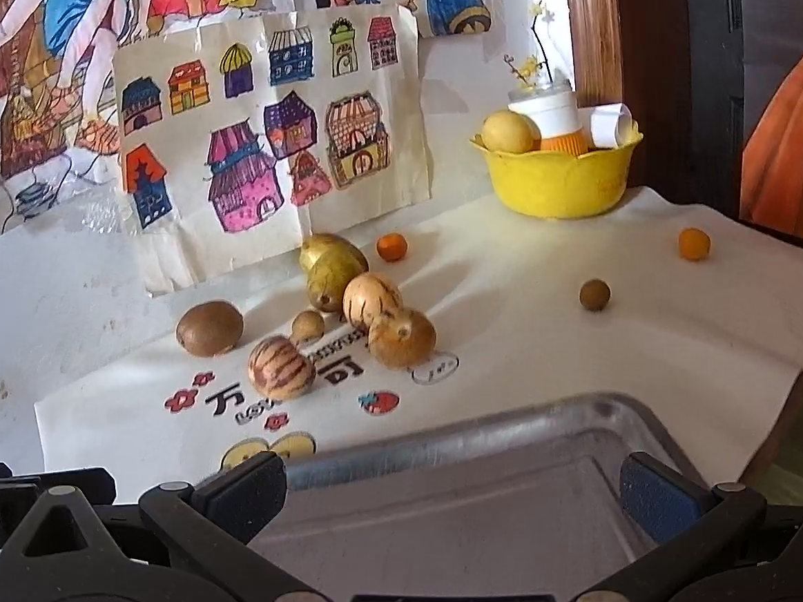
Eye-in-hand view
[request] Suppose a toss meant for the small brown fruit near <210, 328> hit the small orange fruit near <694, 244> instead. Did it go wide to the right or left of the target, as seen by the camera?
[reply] right
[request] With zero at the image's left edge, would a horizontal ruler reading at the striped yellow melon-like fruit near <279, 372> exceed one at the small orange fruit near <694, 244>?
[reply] no
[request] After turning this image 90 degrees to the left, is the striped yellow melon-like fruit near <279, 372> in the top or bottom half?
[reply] bottom
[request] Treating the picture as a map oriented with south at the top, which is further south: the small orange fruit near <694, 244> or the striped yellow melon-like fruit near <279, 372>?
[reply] the small orange fruit
